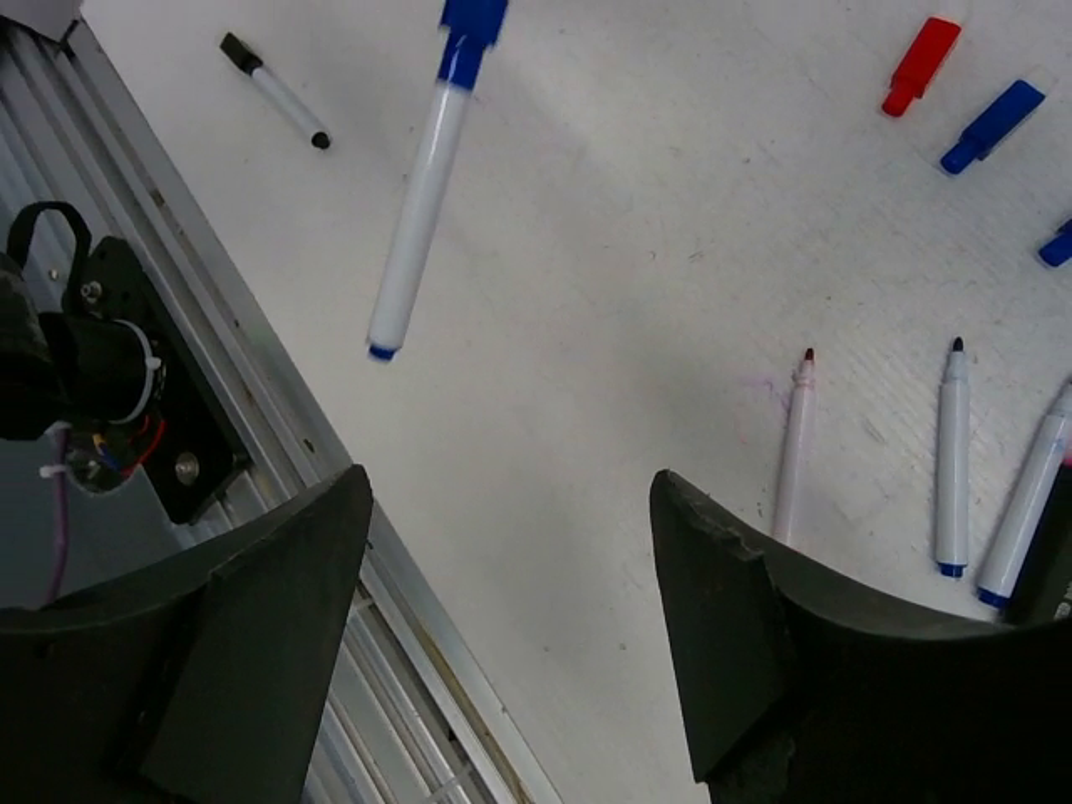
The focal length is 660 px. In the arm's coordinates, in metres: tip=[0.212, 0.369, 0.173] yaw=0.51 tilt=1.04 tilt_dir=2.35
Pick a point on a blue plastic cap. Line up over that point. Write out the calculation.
Blue plastic cap: at (1022, 99)
Going straight down, the gripper lands at: (665, 479)
Gap right in the image ≈ 0.134 m
Gap up in the image ≈ 0.136 m
Image right, in the arm's axes = (cos(yaw), sin(yaw)) = (cos(0.51), sin(0.51)) = (0.873, 0.488)
Image up, in the arm's axes = (-sin(yaw), cos(yaw)) = (-0.488, 0.873)
Move = gap right × image right + gap up × image up = 0.134 × (0.873, 0.488) + 0.136 × (-0.488, 0.873) = (0.051, 0.184) m
Target = tip + move = (0.212, 0.369) + (0.051, 0.184) = (0.263, 0.553) m
Distance to move = √(0.051² + 0.184²) = 0.191 m
Lined up already (within 0.02 m)? 0.191 ≥ 0.02, so no
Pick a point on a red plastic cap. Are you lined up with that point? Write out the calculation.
Red plastic cap: at (935, 37)
Going straight down, the gripper lands at: (665, 479)
Gap right in the image ≈ 0.109 m
Gap up in the image ≈ 0.166 m
Image right, in the arm's axes = (cos(yaw), sin(yaw)) = (cos(0.51), sin(0.51)) = (0.873, 0.488)
Image up, in the arm's axes = (-sin(yaw), cos(yaw)) = (-0.488, 0.873)
Move = gap right × image right + gap up × image up = 0.109 × (0.873, 0.488) + 0.166 × (-0.488, 0.873) = (0.014, 0.198) m
Target = tip + move = (0.212, 0.369) + (0.014, 0.198) = (0.226, 0.567) m
Distance to move = √(0.014² + 0.198²) = 0.198 m
Lined up (within 0.02 m)? 0.198 ≥ 0.02, so no
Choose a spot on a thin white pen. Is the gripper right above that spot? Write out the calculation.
Thin white pen: at (950, 478)
Going straight down, the gripper lands at: (665, 479)
Gap right in the image ≈ 0.109 m
Gap up in the image ≈ 0.002 m
Image right, in the arm's axes = (cos(yaw), sin(yaw)) = (cos(0.51), sin(0.51)) = (0.873, 0.488)
Image up, in the arm's axes = (-sin(yaw), cos(yaw)) = (-0.488, 0.873)
Move = gap right × image right + gap up × image up = 0.109 × (0.873, 0.488) + 0.002 × (-0.488, 0.873) = (0.094, 0.055) m
Target = tip + move = (0.212, 0.369) + (0.094, 0.055) = (0.306, 0.424) m
Distance to move = √(0.094² + 0.055²) = 0.109 m
Lined up (within 0.02 m)? 0.109 ≥ 0.02, so no
